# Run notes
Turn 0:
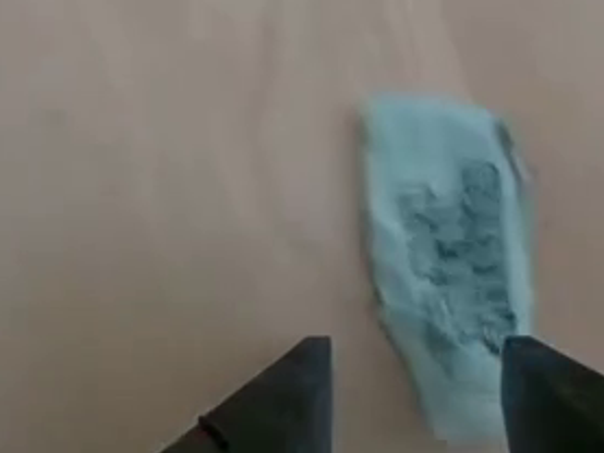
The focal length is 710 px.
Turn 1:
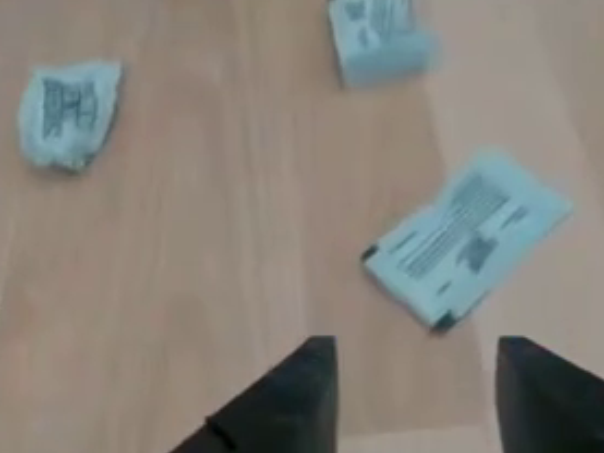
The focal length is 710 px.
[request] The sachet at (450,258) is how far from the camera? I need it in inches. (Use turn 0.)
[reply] Roughly 5 in from the viewpoint.
